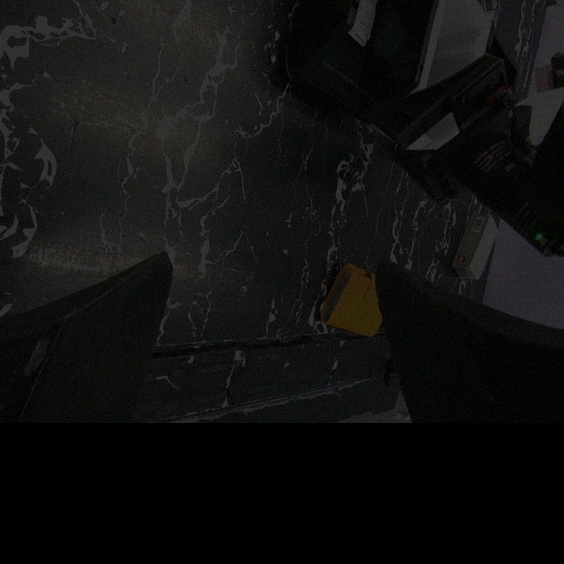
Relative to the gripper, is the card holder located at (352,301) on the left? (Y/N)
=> N.
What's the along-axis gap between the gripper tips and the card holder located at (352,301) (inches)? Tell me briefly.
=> The card holder located at (352,301): 4.4 inches.
